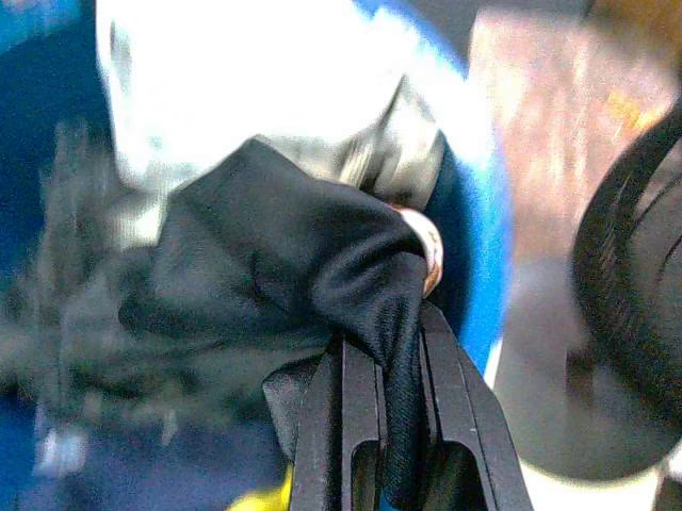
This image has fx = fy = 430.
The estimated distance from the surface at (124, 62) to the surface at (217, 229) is 11.0 centimetres.
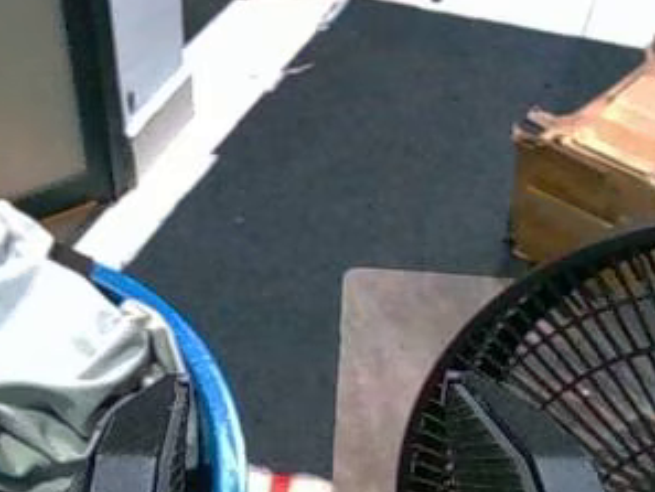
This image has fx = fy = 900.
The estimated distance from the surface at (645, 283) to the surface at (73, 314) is 25.1 centimetres.
